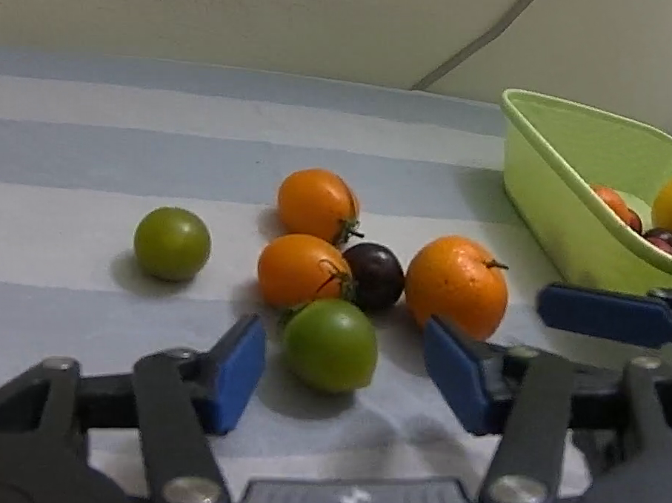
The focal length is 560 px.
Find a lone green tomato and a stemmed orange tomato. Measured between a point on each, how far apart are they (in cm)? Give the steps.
Lone green tomato: at (172, 242), depth ≈ 17.8 cm
Stemmed orange tomato: at (302, 271), depth ≈ 17.8 cm
Gap across the image ≈ 4.5 cm
Depth gap = 17.8 - 17.8 = 0.0 cm
Straight-line distance = √(gap across the image² + depth gap²) = √(4.5² + 0.0²) = 4.5 cm
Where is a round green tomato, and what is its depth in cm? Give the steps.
Pixel: (330, 345)
Opposite edges: (283, 347), (378, 347)
Apparent size = 378 - 283 = 95 px
Real size ≈ 2.8 cm
Depth = focal length · real size / apparent size = 560 · 2.8 / 95 = 16.5 cm
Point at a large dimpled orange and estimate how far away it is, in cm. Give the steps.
Pixel: (457, 294)
Opposite edges: (406, 273), (508, 297)
Apparent size = √((508 - 406)² + (297 - 273)²) = 105 px
Real size ≈ 3.7 cm
Depth = focal length · real size / apparent size = 560 · 3.7 / 105 = 19.7 cm
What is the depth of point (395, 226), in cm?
25.8
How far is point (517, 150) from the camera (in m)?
0.296
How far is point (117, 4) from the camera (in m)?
0.336
